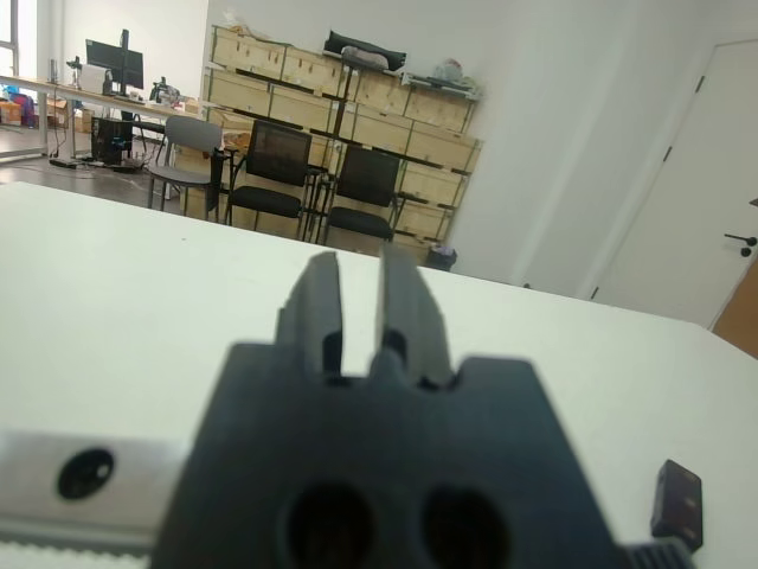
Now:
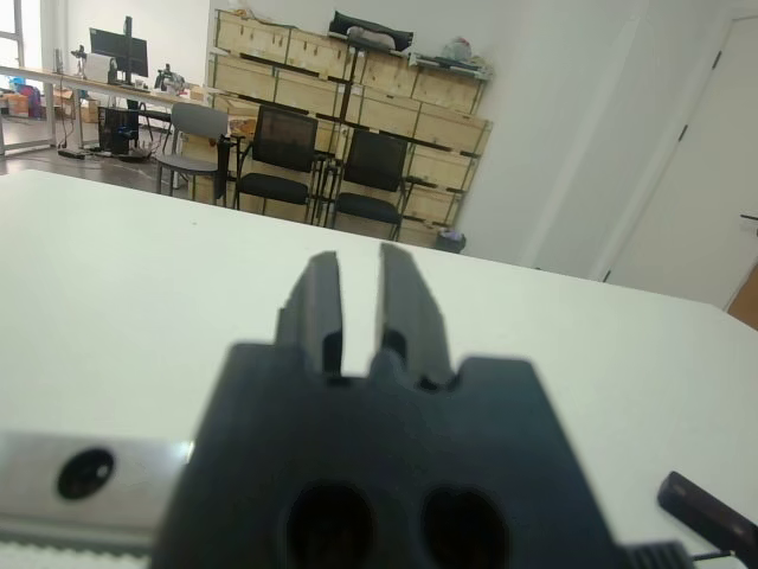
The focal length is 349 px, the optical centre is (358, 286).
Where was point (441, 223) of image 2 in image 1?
[432, 238]
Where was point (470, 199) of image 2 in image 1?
[461, 215]
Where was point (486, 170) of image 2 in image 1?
[476, 186]
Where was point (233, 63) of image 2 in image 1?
[229, 78]
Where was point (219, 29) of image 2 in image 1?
[216, 44]
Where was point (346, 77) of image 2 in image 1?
[340, 95]
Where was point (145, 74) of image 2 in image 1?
[140, 86]
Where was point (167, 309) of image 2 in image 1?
[154, 329]
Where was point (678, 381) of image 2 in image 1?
[664, 402]
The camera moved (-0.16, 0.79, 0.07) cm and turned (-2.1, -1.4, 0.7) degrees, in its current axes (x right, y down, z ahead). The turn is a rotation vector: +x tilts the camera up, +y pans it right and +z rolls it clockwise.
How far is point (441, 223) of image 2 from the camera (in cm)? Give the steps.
In image 1: (432, 238)
Lens distortion: small
With the camera's turn undone = (432, 238) rotated by (2.1, 1.4, -0.7) degrees = (441, 224)
Shift in y = 224 - 223 = 1 px, too small to triangulate
Depth ≈ 316.6 cm
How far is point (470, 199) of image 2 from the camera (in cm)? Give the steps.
In image 1: (461, 215)
Lens distortion: small
With the camera's turn undone = (461, 215) rotated by (2.1, 1.4, -0.7) degrees = (470, 200)
Shift in y = 200 - 199 = 1 px, too small to triangulate
Depth ≈ 308.6 cm
